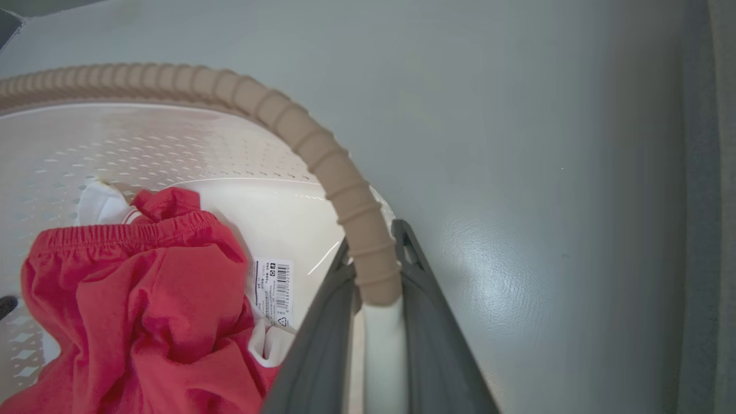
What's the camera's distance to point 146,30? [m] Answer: 0.276m
